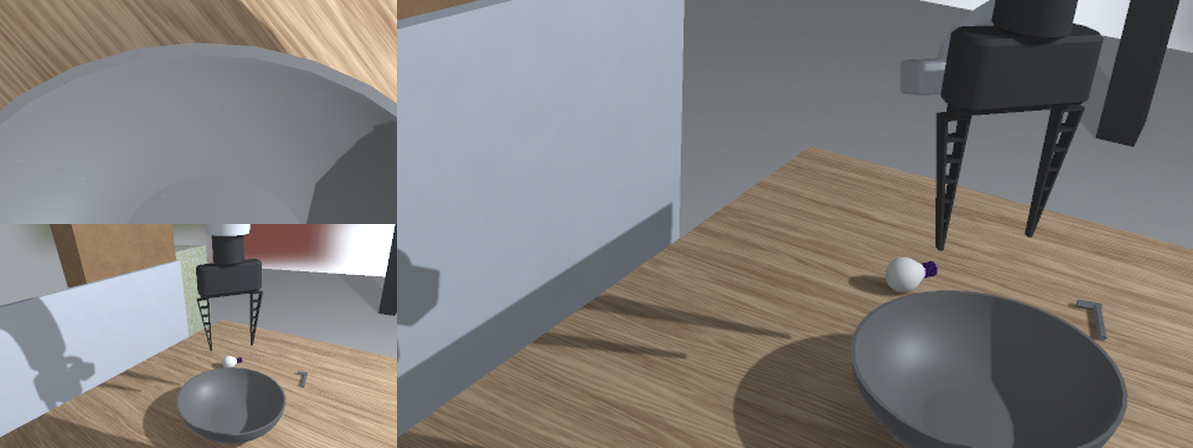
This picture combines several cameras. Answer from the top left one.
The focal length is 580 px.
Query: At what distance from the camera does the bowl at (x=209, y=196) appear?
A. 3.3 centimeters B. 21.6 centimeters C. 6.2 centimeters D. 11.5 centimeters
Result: B. 21.6 centimeters
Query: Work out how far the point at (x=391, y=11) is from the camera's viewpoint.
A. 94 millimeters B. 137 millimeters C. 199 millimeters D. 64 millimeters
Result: C. 199 millimeters
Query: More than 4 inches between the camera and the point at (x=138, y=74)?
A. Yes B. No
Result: A. Yes
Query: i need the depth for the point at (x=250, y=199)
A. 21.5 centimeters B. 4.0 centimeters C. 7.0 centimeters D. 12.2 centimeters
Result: A. 21.5 centimeters
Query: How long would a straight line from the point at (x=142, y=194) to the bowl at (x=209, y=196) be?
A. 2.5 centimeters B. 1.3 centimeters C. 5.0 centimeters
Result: A. 2.5 centimeters
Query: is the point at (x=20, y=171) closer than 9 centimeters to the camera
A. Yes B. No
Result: B. No
